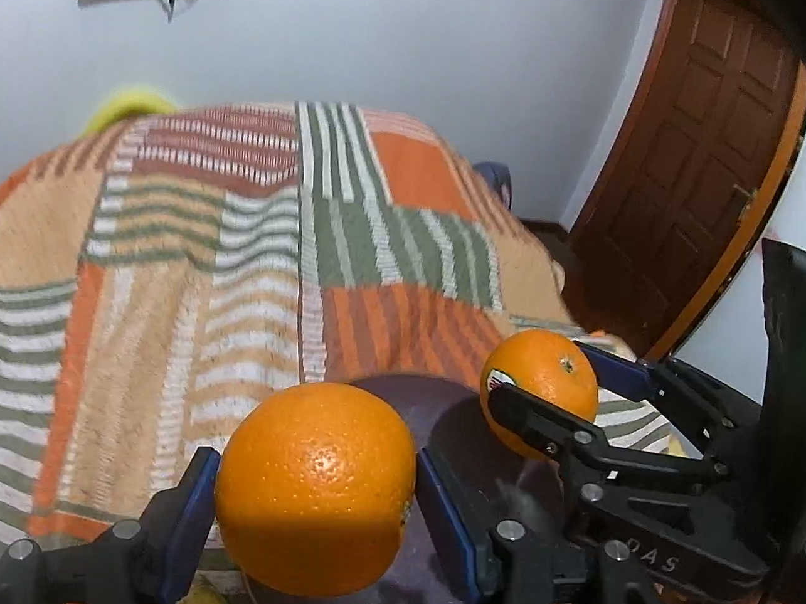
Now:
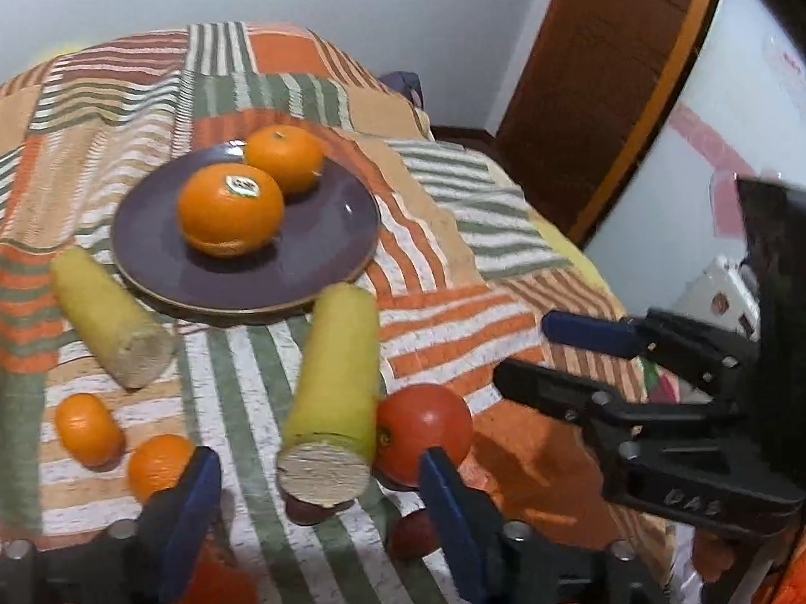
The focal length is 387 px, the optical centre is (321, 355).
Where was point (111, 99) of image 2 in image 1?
[202, 221]
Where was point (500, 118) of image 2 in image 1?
[577, 212]
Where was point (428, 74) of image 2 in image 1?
[516, 165]
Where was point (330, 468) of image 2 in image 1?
out of view
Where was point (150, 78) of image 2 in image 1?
[253, 189]
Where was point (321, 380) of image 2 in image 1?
out of view
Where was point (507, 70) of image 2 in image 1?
[588, 161]
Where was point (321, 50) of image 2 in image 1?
[453, 168]
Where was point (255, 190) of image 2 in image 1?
hidden
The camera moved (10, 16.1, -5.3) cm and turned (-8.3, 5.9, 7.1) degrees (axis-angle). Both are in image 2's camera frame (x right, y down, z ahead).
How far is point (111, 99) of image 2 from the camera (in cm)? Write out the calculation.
In image 1: (202, 221)
Lens distortion: too large to triangulate
Estimated depth: about 33.3 cm
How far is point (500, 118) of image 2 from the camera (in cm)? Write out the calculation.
In image 1: (577, 212)
Lens distortion: too large to triangulate
Estimated depth: about 174.6 cm
